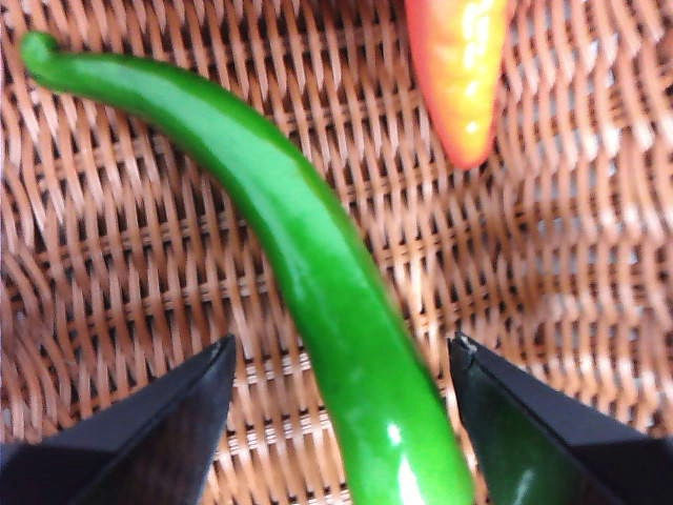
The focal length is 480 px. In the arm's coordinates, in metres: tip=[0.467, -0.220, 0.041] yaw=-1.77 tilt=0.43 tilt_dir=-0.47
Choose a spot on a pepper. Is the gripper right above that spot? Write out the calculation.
Pepper: pixel (317, 274)
Where the gripper would land: (344, 349)
Offset right in the picture ≈ -0.009 m
Offset up in the picture ≈ 0.021 m
Picture right, in the arm's axes = (cos(yaw), sin(yaw)) = (cos(-1.77), sin(-1.77)) = (-0.198, -0.980)
Picture up, in the arm's axes = (-sin(yaw), cos(yaw)) = (0.980, -0.198)
Move = offset right · picture right + offset up · picture up = -0.009 · (-0.198, -0.980) + 0.021 · (0.980, -0.198) = (0.022, 0.005) m
Target = tip + move = (0.467, -0.220) + (0.022, 0.005) = (0.489, -0.215) m
Distance to move = √(0.022² + 0.005²) = 0.023 m
Lined up (within 0.02 m)? 0.023 ≥ 0.02, so no
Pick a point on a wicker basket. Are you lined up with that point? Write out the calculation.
Wicker basket: pixel (589, 264)
Where the gripper would land: (344, 349)
Offset right in the picture ≈ 0.066 m
Offset up in the picture ≈ 0.023 m
Picture right, in the arm's axes = (cos(yaw), sin(yaw)) = (cos(-1.77), sin(-1.77)) = (-0.198, -0.980)
Picture up, in the arm's axes = (-sin(yaw), cos(yaw)) = (0.980, -0.198)
Move = offset right · picture right + offset up · picture up = 0.066 · (-0.198, -0.980) + 0.023 · (0.980, -0.198) = (0.009, -0.069) m
Target = tip + move = (0.467, -0.220) + (0.009, -0.069) = (0.476, -0.289) m
Distance to move = √(0.009² + (-0.069)²) = 0.070 m
Lined up (within 0.02 m)? 0.070 ≥ 0.02, so no
